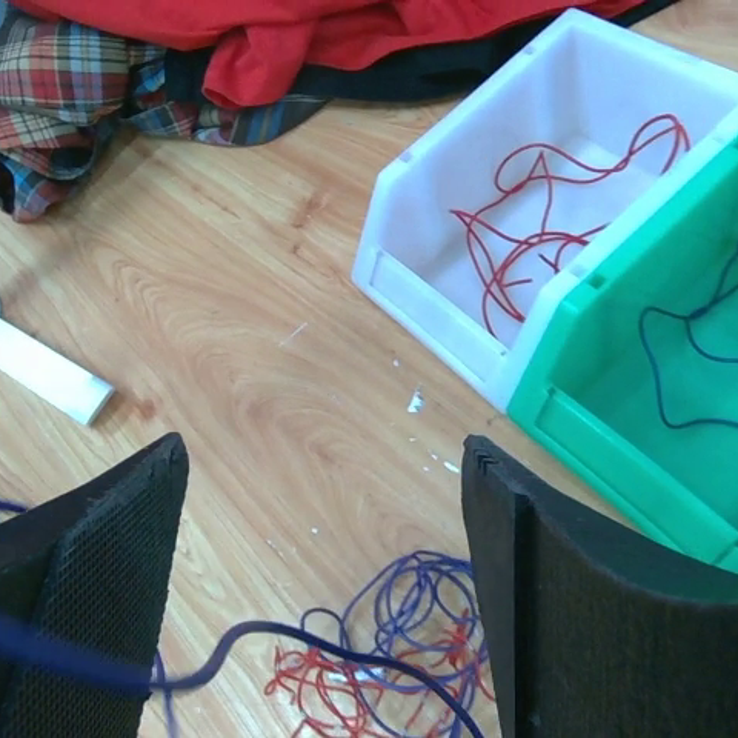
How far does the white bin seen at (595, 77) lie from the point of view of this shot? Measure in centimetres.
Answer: about 35.8 cm
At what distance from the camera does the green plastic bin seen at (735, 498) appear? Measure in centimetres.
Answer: about 28.8 cm
